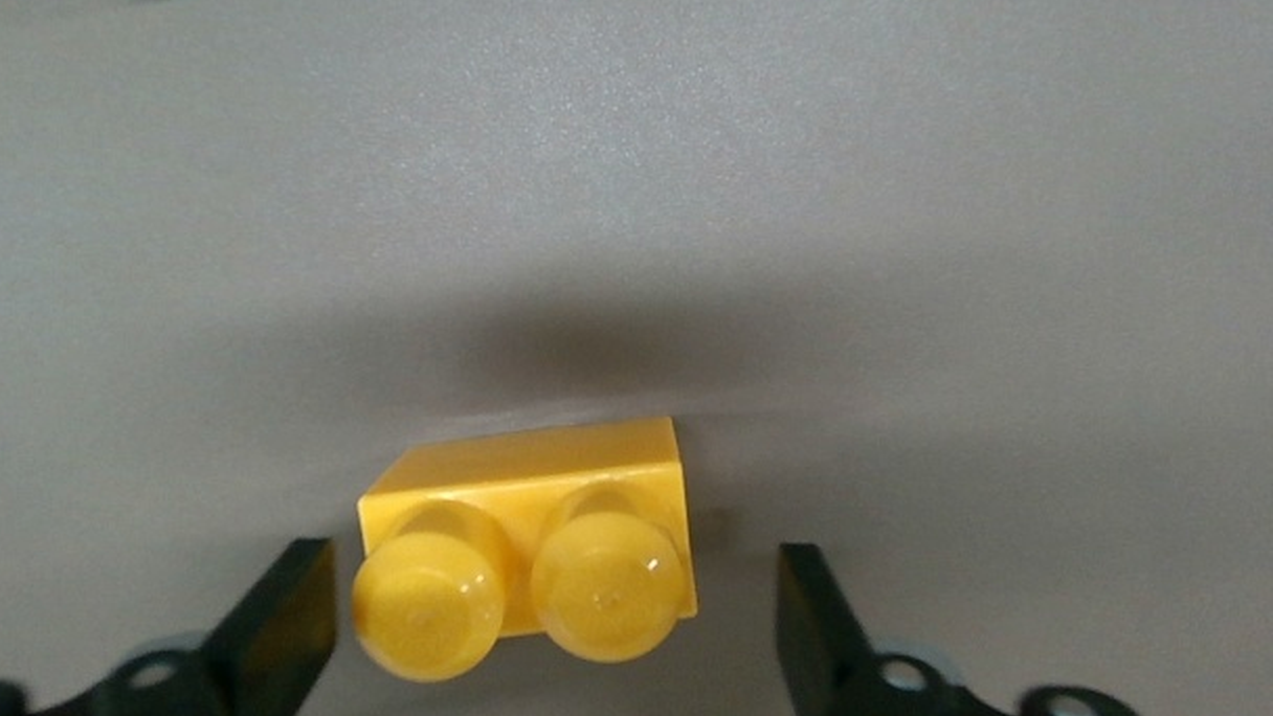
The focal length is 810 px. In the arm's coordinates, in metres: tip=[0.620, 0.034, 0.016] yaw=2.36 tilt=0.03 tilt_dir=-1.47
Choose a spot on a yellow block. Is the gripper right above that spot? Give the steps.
Yellow block: at (549, 530)
Going straight down, the gripper lands at: (558, 564)
Offset right in the picture ≈ 0.000 m
Offset up in the picture ≈ 0.013 m
Picture right, in the arm's axes = (cos(yaw), sin(yaw)) = (cos(2.36), sin(2.36)) = (-0.710, 0.704)
Picture up, in the arm's axes = (-sin(yaw), cos(yaw)) = (-0.704, -0.710)
Move = offset right × picture right + offset up × picture up = 0.000 × (-0.710, 0.704) + 0.013 × (-0.704, -0.710) = (-0.009, -0.009) m
Goal = tip + move = (0.620, 0.034) + (-0.009, -0.009) = (0.611, 0.025) m
Distance to move = √((-0.009)² + (-0.009)²) = 0.013 m
Lined up (within 0.02 m)? 0.013 < 0.02, so yes
